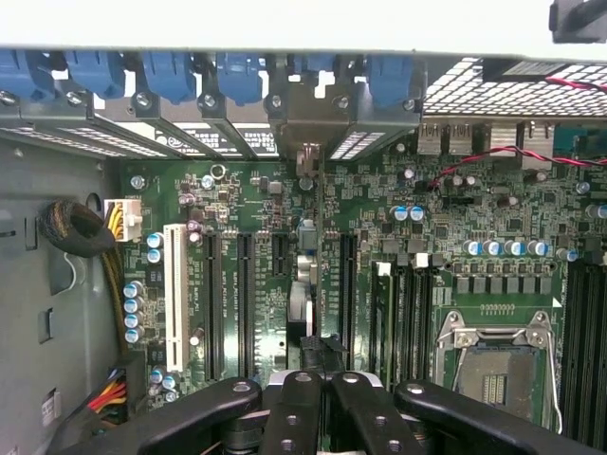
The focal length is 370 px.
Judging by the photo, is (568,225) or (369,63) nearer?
(369,63)

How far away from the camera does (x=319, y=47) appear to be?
0.07 metres

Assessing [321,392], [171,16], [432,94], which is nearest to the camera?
[171,16]

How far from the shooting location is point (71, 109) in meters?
0.11

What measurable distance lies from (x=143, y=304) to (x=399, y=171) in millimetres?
175

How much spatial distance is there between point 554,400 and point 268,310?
191 millimetres

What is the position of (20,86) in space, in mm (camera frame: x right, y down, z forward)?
(-78, -40, 102)

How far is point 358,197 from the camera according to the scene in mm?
226

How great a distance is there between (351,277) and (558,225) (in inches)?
5.25

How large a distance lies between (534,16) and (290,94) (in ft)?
0.21

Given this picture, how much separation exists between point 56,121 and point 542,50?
0.436 feet

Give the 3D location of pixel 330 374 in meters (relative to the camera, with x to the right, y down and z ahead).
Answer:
(0.009, 0.046, 0.120)

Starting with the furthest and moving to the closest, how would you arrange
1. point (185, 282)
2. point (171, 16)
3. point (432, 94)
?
point (185, 282)
point (432, 94)
point (171, 16)

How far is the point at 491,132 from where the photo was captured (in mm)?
197

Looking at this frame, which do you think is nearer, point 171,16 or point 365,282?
point 171,16

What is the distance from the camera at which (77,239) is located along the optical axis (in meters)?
0.17

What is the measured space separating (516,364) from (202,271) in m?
0.20

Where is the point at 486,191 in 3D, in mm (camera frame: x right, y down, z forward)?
(112, -25, 227)

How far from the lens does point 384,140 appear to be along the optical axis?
146 mm

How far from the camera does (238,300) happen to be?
0.748 ft

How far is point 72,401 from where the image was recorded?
0.19m

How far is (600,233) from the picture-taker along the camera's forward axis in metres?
0.23

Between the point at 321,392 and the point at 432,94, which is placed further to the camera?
the point at 432,94
